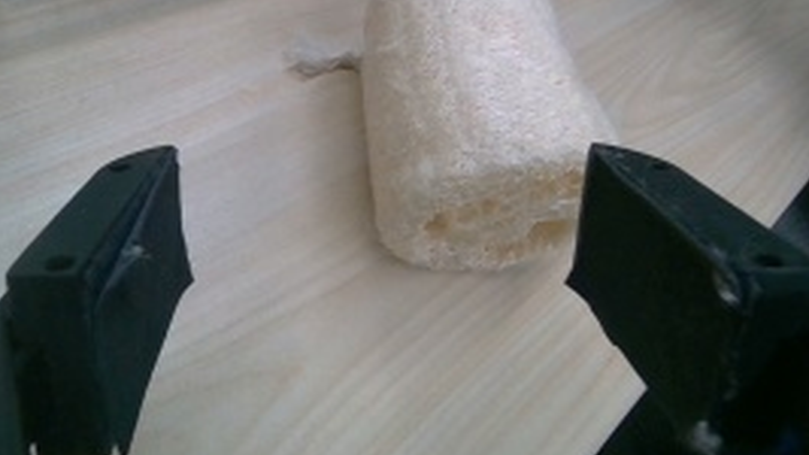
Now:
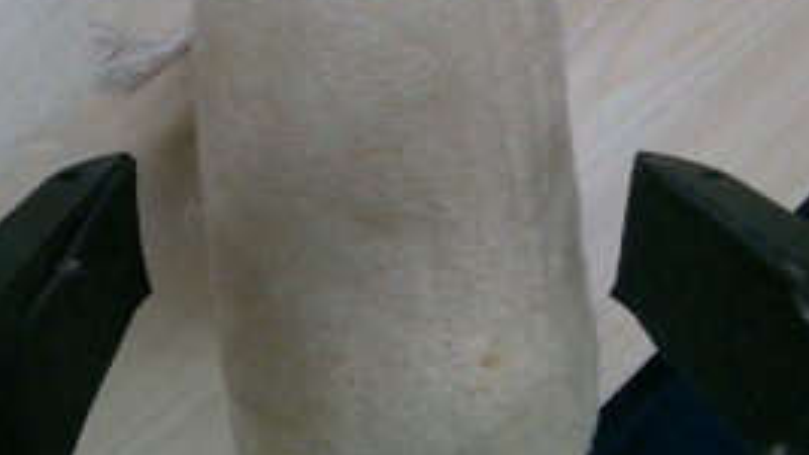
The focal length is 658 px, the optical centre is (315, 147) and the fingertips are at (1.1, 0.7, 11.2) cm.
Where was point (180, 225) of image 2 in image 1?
[334, 150]
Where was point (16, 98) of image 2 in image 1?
[243, 63]
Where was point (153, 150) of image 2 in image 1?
[315, 111]
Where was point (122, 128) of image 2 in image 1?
[297, 95]
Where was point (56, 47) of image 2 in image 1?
[267, 47]
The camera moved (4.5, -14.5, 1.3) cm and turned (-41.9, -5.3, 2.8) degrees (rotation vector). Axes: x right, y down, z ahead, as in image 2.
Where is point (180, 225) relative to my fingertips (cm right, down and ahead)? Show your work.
In image 1: (334, 150)
Lens distortion: small
With the camera's turn undone = (334, 150) rotated by (41.9, 5.3, -2.8) degrees = (401, -444)
Shift in y = -444 - 225 = -669 px
Pixels from centre = -444 - 147 = -591 px
Depth = (focal length · move down - pixels from centre · move ahead) / shift = (658 · (-14.5) - (-591) · 1.3) / (-669) = (-9541 - (-768.3)) / (-669) = -8772.7 / (-669) = 13.1 cm
Right of the camera = (x - centre x) · depth / focal length = (180 - 315) · 13.1 / 658 = -2.7 cm
Down from the camera = (y - centre y) · depth / focal length = (225 - 147) · 13.1 / 658 = 1.6 cm
From the fingertips = (right, down, depth) - fingertips = (-2.7, 1.6, 13.1) - (1.1, 0.7, 11.2) = (-3.8, 0.9, 1.9) cm
If I closed now, would that point be between the fingertips? maybe
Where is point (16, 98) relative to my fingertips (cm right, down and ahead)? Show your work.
In image 1: (243, 63)
Lens distortion: small
With the camera's turn undone = (243, 63) rotated by (41.9, 5.3, -2.8) degrees = (264, -605)
Shift in y = -605 - 98 = -703 px
Pixels from centre = -605 - 147 = -752 px
Depth = (focal length · move down - pixels from centre · move ahead) / shift = (658 · (-14.5) - (-752) · 1.3) / (-703) = (-9541 - (-977.6)) / (-703) = -8563.4 / (-703) = 12.2 cm
Right of the camera = (x - centre x) · depth / focal length = (16 - 315) · 12.2 / 658 = -5.5 cm
Down from the camera = (y - centre y) · depth / focal length = (98 - 147) · 12.2 / 658 = -0.9 cm
From the fingertips = (right, down, depth) - fingertips = (-5.5, -0.9, 12.2) - (1.1, 0.7, 11.2) = (-6.6, -1.6, 1.0) cm
If I closed now, would that point be between the fingertips? no
